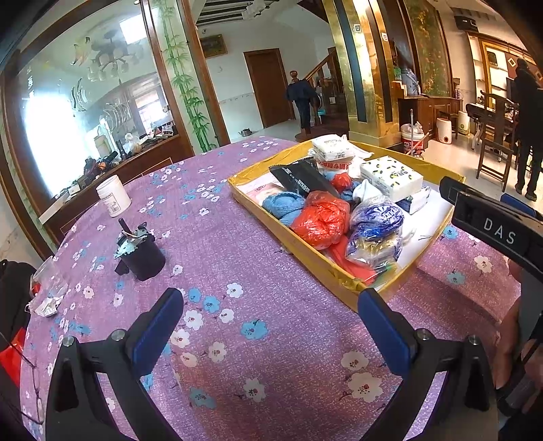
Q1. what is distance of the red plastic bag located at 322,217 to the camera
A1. Approx. 19.8 centimetres

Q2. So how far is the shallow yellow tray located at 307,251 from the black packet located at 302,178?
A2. Approx. 11.9 centimetres

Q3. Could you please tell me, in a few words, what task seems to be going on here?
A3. Possibly sorting or picking items from a box

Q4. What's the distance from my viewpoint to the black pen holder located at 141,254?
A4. Approx. 24.3 centimetres

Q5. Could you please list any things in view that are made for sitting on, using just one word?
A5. Chair

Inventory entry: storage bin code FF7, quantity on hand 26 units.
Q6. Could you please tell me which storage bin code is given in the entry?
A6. FF7

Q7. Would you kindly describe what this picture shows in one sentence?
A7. Black gripper fingers reach over a flower-patterned tablecloth holding an open yellow-rimmed box of mixed packages, a black cup and a white container, with a room in the background.

